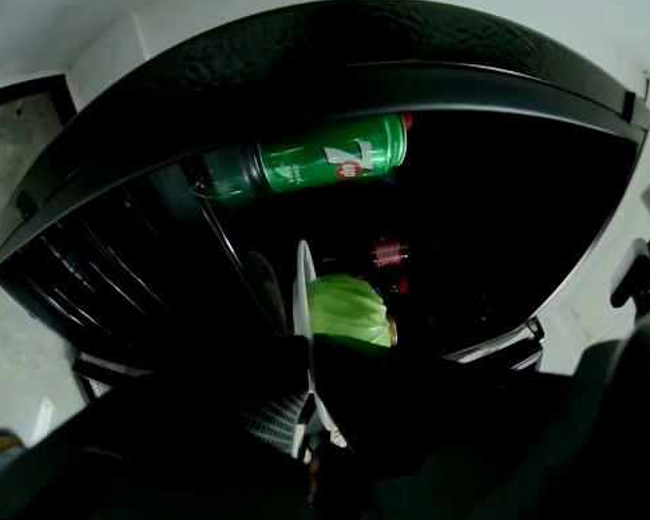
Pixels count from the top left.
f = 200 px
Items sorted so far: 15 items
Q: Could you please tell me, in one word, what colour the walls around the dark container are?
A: White
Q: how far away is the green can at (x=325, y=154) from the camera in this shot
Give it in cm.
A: 12.2 cm
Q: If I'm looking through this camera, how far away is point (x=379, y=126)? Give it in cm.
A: 11.5 cm
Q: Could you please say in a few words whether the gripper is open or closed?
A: Closed, or nearly so
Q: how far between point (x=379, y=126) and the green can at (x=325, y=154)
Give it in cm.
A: 4.1 cm
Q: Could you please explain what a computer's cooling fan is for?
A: A cooling fan moves air through the computer to carry heat away from its components.
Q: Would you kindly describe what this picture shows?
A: A gripper reaches into a dark, black-rimmed compartment holding a green 7UP can, a rounded light-green object that looks like a cabbage, and some dimly lit items with reddish labels.
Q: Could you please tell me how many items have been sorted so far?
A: So far, 15 items have been sorted.
